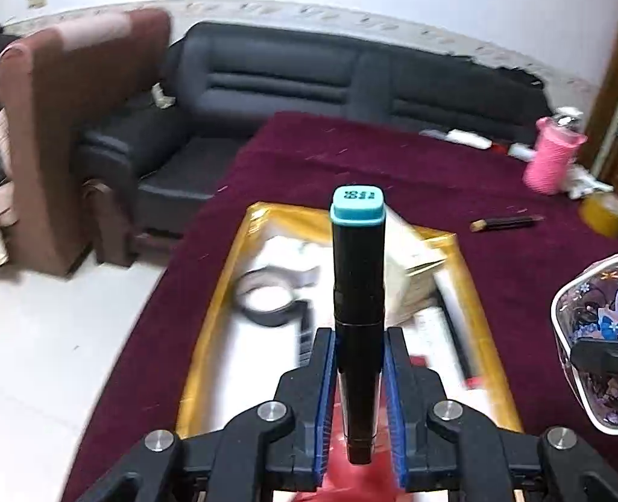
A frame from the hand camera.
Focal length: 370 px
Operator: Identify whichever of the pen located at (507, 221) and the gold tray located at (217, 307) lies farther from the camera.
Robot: The pen
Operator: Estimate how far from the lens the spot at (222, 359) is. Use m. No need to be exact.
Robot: 0.28 m
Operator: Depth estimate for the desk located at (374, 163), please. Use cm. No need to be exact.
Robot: 62 cm
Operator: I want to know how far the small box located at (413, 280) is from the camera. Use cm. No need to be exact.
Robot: 30 cm
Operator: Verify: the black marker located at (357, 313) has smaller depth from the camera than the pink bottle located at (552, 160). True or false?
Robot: True
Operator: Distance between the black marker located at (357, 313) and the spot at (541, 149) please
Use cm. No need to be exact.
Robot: 69 cm
